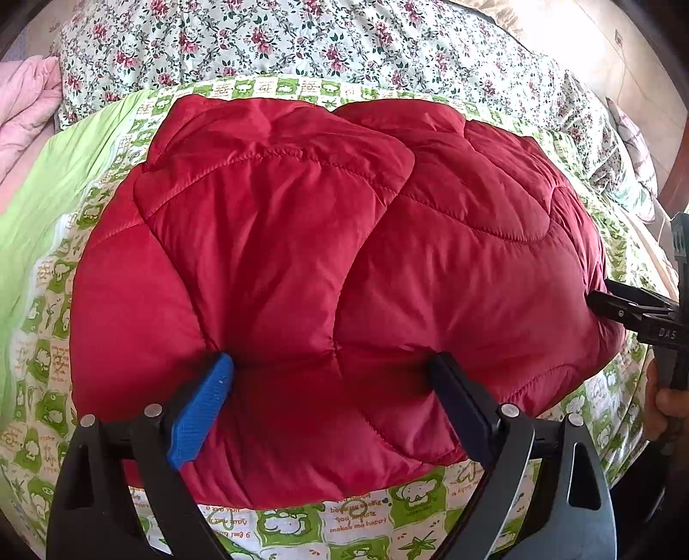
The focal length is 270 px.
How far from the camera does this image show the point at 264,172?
13.0 centimetres

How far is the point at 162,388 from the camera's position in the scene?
0.09 meters

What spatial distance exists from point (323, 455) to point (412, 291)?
75mm

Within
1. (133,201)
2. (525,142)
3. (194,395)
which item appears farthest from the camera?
(525,142)

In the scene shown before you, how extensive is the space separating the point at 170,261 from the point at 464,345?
0.14 metres

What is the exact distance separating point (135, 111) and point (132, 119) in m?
0.02

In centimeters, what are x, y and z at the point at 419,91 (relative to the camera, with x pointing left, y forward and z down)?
(-19.5, 45.7, -42.4)

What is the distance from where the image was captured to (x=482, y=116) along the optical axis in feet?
1.46

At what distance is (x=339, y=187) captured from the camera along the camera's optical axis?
0.13 metres

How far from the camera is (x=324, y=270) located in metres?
0.11

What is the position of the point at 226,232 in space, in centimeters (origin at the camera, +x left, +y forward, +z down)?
(4.8, 11.3, -2.3)

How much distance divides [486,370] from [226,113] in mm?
238

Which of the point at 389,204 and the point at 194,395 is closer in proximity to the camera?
the point at 194,395

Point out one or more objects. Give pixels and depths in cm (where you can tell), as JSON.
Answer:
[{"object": "floral duvet", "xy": [301, 38]}, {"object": "green-and-white patterned sheet", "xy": [344, 525]}, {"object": "puffy red quilted jacket", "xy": [301, 258], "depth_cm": 10.7}]

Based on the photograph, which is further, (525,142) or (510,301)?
(525,142)

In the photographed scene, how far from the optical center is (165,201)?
0.12 meters

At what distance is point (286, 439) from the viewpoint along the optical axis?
0.09 m

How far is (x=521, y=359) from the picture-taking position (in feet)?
0.34
